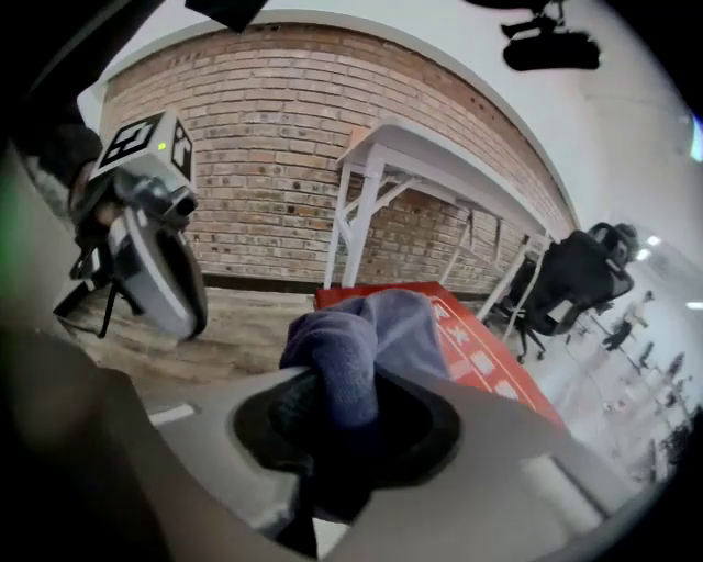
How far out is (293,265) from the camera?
0.906 metres

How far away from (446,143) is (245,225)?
0.882 metres

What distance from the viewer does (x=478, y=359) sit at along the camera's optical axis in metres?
0.130

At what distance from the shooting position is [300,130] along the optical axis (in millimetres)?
561

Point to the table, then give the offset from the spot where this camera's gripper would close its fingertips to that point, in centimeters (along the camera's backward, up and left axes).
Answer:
(430, 155), offset (-12.7, 27.2, -14.2)

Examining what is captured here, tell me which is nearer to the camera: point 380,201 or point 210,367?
point 380,201

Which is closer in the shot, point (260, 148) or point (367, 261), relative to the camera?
point (260, 148)

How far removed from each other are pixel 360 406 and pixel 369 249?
90.4cm

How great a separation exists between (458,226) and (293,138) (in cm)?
106.5

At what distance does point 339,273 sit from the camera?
1009mm

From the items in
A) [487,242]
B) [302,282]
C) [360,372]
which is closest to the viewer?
[360,372]

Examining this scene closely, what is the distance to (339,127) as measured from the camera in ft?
1.916

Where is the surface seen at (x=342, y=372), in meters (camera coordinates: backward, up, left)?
(-0.080, -0.049, 0.005)

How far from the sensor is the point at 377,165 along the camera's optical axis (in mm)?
278

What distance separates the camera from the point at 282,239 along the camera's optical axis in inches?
32.17

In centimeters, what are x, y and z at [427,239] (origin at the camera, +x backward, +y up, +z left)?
(-97.4, 25.5, -47.3)

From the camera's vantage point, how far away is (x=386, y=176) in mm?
530

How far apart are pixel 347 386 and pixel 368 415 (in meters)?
0.022

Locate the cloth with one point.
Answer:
(363, 340)
